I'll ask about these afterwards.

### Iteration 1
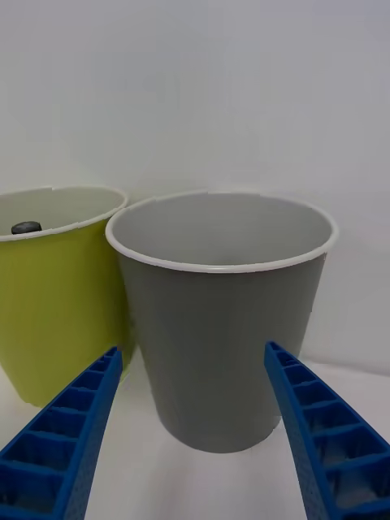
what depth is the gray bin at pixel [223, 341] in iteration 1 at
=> 248 millimetres.

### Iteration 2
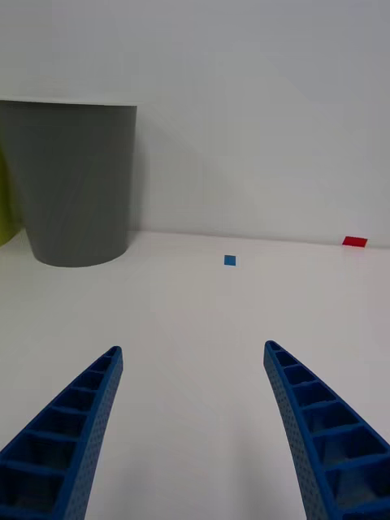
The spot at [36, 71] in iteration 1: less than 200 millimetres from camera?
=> Nope.
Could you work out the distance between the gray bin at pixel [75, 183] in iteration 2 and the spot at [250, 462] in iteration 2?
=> 373 millimetres.
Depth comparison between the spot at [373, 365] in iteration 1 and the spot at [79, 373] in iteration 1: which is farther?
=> The spot at [373, 365] in iteration 1.
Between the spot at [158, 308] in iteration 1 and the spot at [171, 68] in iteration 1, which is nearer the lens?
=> The spot at [158, 308] in iteration 1.
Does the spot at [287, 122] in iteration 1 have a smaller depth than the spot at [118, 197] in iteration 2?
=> Yep.
